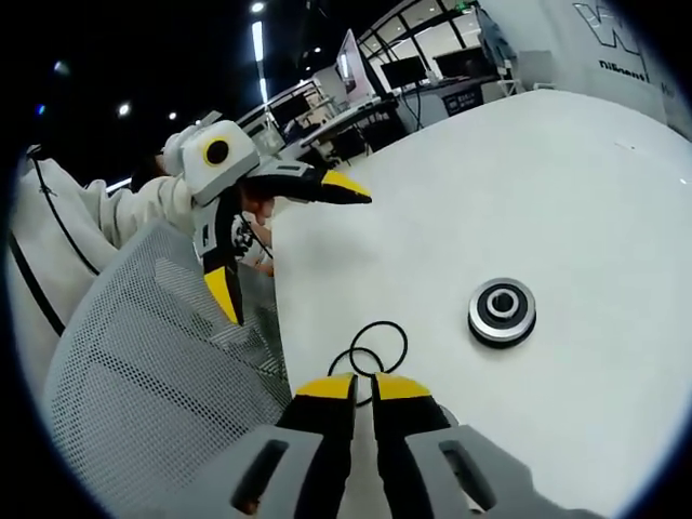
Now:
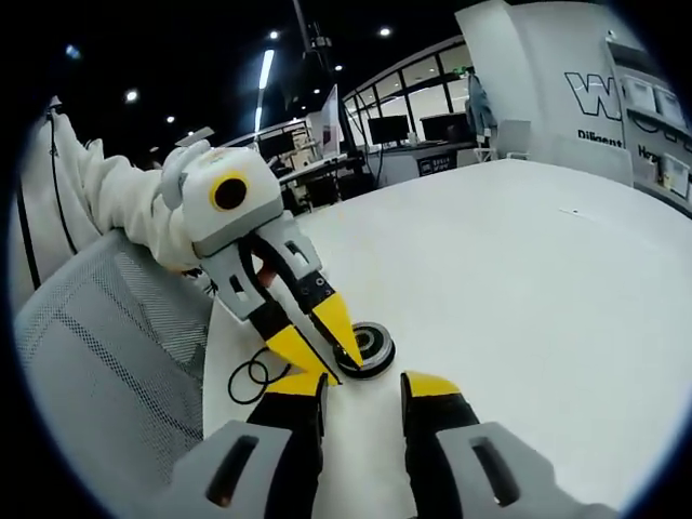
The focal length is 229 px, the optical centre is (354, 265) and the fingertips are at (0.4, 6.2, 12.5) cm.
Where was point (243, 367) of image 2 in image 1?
[343, 356]
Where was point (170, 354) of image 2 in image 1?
[228, 350]
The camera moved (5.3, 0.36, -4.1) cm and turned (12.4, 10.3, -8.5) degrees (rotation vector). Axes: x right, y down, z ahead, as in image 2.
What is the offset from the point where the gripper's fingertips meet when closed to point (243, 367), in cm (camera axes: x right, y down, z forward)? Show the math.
Same point in image 1: (343, 356)
Lens distortion: too large to triangulate
Depth: about 17.7 cm
Right of the camera: about -10.1 cm
Down from the camera: about 9.2 cm
From the fingertips = (right, down, depth) - fingertips = (-10.1, 9.2, 17.7) - (0.4, 6.2, 12.5) = (-10.5, 3.0, 5.2) cm
Is that point where the fingertips would close? no
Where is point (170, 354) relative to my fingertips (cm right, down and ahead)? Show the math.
Same point in image 1: (228, 350)
Lens distortion: too large to triangulate
Depth: about 17.8 cm
Right of the camera: about -20.4 cm
Down from the camera: about 9.7 cm
From the fingertips = (right, down, depth) - fingertips = (-20.4, 9.7, 17.8) - (0.4, 6.2, 12.5) = (-20.8, 3.5, 5.3) cm
Is that point where the fingertips would close? no
